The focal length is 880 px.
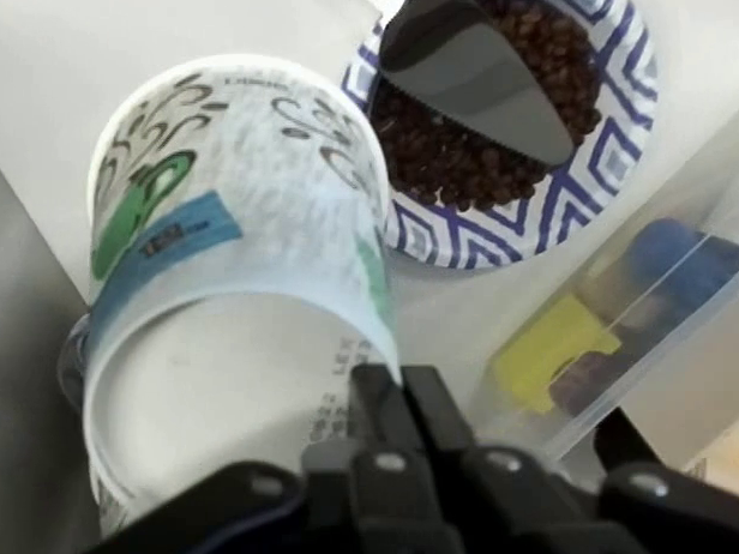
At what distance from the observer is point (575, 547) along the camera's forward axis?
103 mm

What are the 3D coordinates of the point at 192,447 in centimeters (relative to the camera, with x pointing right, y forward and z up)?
(-3.5, 16.8, -3.4)

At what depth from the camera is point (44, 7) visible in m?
0.39

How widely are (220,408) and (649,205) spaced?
38.6 cm

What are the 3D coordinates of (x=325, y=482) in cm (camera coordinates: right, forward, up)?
(-0.7, 13.1, -3.1)

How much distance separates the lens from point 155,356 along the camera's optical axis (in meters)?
0.16

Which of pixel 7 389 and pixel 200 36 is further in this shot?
pixel 200 36

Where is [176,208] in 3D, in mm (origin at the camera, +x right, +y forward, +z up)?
(-39, 176, 14)

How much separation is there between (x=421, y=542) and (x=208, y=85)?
151 mm

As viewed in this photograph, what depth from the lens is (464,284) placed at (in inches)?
20.00

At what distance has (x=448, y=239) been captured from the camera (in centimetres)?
45.7

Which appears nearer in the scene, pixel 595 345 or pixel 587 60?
pixel 587 60

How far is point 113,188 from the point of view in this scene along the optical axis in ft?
0.67

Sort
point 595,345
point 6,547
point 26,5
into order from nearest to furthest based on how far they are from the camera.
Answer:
point 6,547, point 26,5, point 595,345

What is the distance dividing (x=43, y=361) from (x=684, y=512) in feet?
1.09

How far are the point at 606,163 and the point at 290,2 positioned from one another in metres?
0.17

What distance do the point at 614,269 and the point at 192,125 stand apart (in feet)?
1.13

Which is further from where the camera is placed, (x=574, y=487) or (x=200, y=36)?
(x=200, y=36)

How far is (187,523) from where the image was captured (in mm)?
108

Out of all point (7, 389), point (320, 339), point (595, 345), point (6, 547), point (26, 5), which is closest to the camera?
point (320, 339)

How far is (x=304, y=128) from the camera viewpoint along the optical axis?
0.21 meters

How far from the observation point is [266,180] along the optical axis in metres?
0.18

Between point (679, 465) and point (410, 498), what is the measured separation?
0.36m
